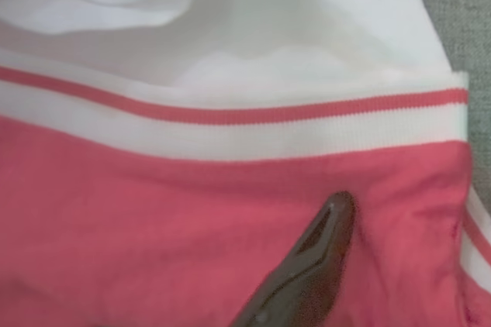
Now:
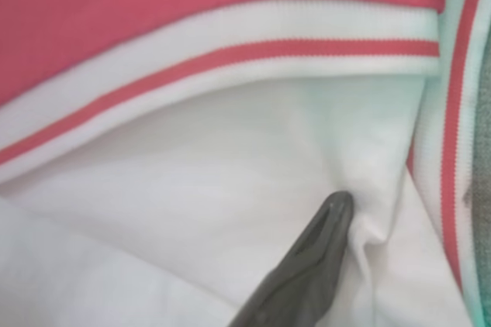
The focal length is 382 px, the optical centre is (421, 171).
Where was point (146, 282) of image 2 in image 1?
out of view
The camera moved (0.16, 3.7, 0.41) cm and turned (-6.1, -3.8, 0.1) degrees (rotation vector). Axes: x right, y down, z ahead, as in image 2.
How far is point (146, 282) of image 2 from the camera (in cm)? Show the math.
Same point in image 1: out of view, so can't triangulate
Depth by eye ≈ 9.8 cm
